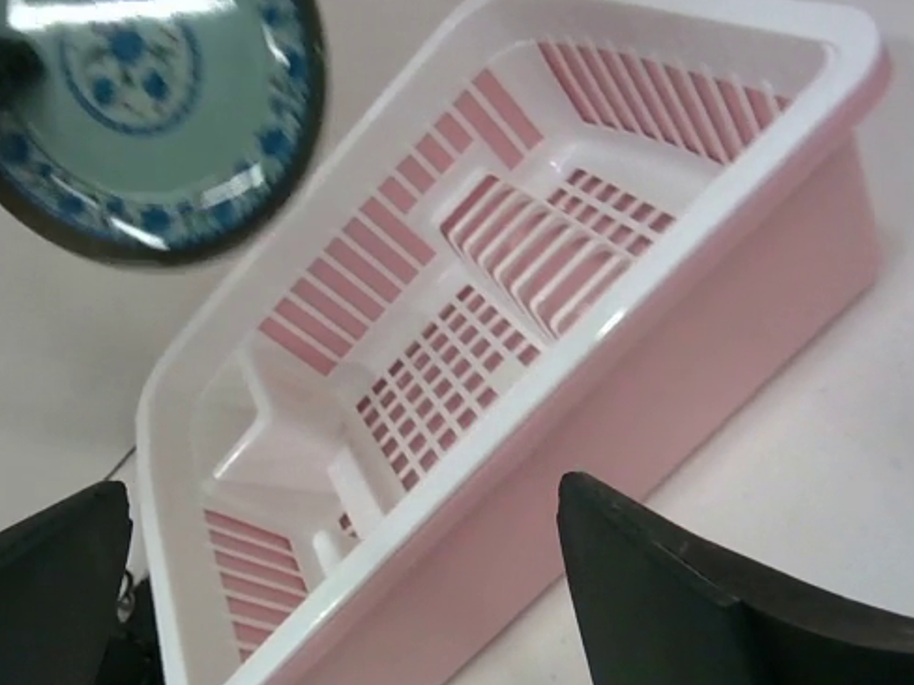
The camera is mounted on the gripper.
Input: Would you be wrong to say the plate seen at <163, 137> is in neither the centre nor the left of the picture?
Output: yes
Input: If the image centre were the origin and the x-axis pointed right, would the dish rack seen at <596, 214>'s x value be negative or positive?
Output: positive
